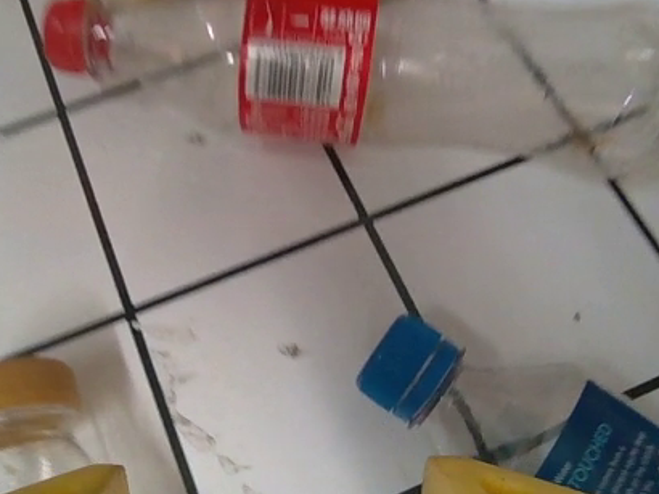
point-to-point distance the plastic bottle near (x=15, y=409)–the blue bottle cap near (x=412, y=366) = 0.12 meters
